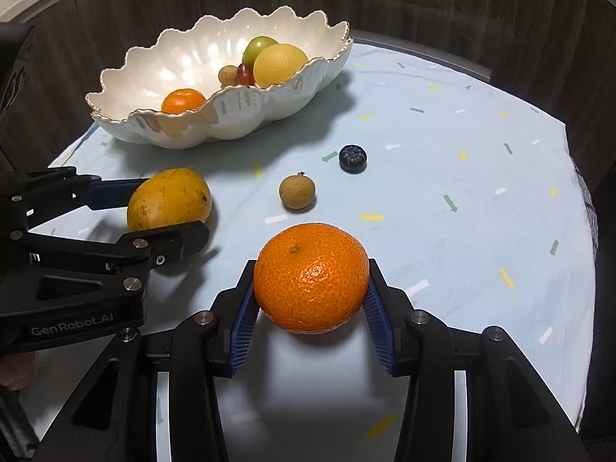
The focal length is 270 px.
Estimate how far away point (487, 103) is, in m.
0.258
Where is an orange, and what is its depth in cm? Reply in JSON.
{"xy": [312, 270], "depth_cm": 8.8}
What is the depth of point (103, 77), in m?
0.217
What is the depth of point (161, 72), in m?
0.291
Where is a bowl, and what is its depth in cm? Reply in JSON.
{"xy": [184, 59], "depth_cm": 31.1}
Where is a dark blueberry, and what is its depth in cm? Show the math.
Position in the image: (353, 158)
Opposite edges: (338, 159), (366, 159)
Size in the image = 366 - 338 = 28 px
True size ~ 2.0 cm
Depth = focal length * true size / size in the image = 270 * 2.0 / 28 = 19.3 cm
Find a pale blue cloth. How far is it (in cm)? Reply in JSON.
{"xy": [317, 398], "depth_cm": 10.1}
